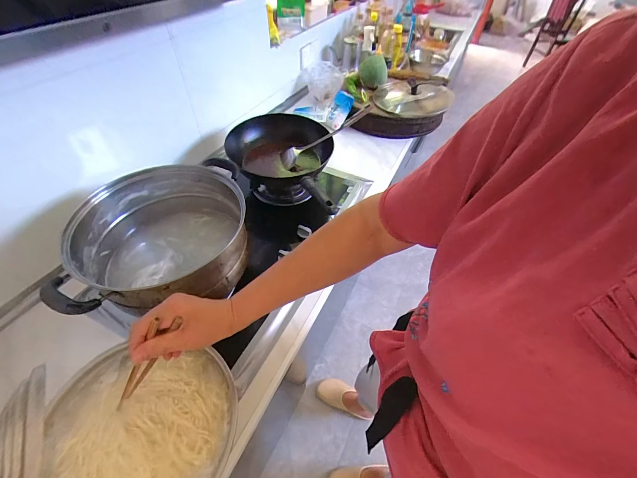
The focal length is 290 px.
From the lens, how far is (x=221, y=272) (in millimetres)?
536

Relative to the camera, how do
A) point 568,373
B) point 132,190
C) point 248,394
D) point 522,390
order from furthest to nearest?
point 132,190
point 248,394
point 522,390
point 568,373

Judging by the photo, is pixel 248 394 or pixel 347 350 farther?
pixel 347 350

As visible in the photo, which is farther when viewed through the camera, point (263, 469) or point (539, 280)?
point (263, 469)

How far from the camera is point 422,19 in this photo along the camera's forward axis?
157.4cm

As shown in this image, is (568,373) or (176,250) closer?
(568,373)

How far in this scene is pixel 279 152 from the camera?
0.902 metres

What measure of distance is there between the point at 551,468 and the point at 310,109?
45.22 inches

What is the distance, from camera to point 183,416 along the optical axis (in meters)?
0.448

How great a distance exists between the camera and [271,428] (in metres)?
1.091

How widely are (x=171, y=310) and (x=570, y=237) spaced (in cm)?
38.3

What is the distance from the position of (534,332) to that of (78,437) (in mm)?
603

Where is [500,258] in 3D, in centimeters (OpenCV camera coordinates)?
(13.7, 1.5, 21.8)

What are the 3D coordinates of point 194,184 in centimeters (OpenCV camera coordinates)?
(-28.4, -12.6, 66.4)

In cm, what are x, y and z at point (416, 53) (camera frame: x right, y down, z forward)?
(50.0, -94.5, 147.1)

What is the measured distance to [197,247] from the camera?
0.657 m

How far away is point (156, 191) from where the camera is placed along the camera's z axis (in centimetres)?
65.9

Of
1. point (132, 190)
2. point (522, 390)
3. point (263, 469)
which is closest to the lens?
point (522, 390)

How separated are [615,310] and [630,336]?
0.043 ft

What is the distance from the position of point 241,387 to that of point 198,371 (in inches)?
4.49

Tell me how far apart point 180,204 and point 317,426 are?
0.969 m

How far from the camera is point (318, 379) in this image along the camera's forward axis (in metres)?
1.233

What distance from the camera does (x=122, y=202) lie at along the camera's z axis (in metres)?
0.635
